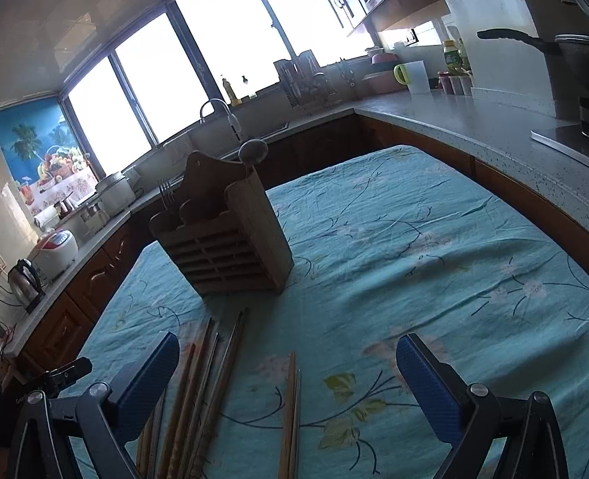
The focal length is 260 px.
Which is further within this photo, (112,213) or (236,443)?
(112,213)

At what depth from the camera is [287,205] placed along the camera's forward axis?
0.519 m

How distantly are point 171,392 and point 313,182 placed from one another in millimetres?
481

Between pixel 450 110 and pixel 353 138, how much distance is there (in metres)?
0.692

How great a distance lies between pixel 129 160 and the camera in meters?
1.938

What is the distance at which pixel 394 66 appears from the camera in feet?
4.197

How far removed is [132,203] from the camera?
1.722 meters

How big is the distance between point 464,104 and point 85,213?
7.230ft

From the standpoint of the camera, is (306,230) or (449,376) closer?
(449,376)

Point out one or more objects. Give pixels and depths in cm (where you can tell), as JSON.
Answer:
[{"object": "holder", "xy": [228, 229], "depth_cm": 27.2}, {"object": "spoon", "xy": [252, 149], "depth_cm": 29.3}, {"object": "grey counter", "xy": [471, 127], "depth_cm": 39.9}, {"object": "pan", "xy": [578, 58]}]

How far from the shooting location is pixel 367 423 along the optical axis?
14.6 cm

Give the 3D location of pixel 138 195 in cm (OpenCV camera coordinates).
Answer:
(-123.8, -37.2, 182.0)

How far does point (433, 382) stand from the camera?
2.75 inches

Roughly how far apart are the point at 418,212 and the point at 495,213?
0.110 m

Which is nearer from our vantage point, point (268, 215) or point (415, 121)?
point (268, 215)

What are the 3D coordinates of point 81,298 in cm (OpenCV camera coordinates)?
(-98.2, 25.3, 89.9)

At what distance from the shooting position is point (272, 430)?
6.52 inches

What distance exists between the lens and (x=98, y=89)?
1.574 m
